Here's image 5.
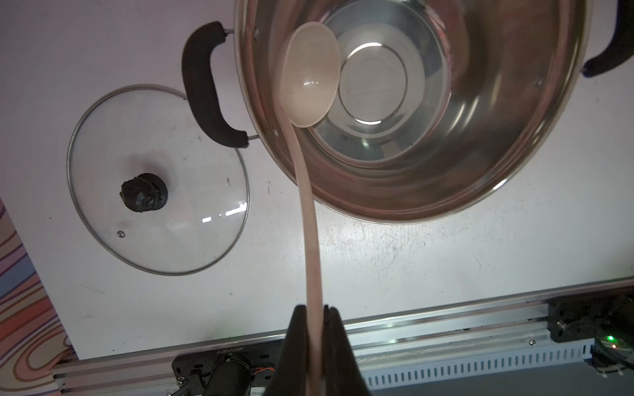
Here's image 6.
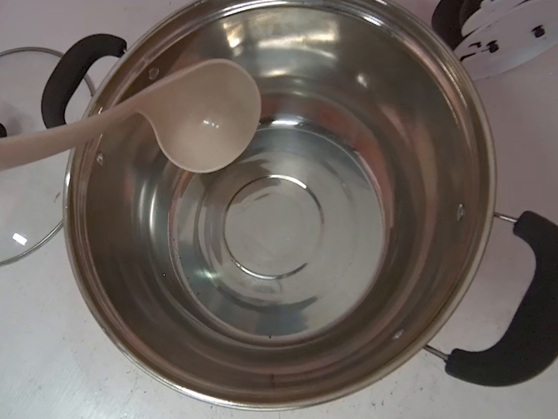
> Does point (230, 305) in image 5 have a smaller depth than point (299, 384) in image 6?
no
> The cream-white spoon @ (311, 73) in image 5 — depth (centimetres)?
21.5 cm
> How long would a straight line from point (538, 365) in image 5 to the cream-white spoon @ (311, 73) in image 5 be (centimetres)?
54.6 cm
